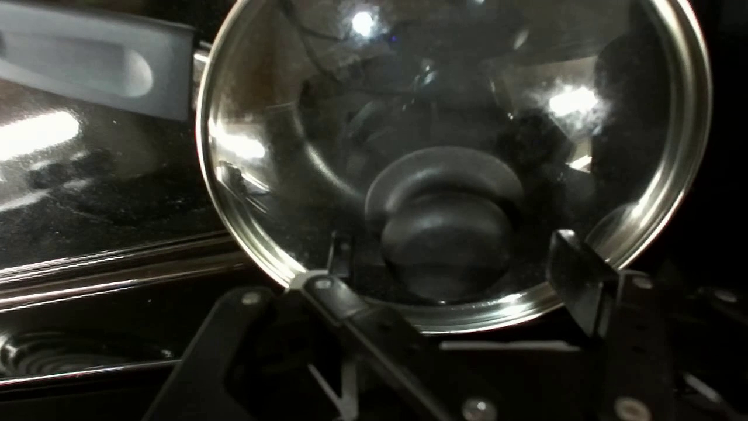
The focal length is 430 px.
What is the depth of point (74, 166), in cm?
30.3
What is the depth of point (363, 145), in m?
0.19
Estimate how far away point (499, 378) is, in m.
0.09
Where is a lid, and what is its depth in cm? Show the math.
Pixel: (440, 127)
Endpoints: (203, 166), (697, 166)
Span in pixels = 697 - 203 = 494 px
Real span ≈ 19.5 cm
Distance from the camera = focal length × real span / span in pixels = 430 × 19.5 / 494 = 17.0 cm
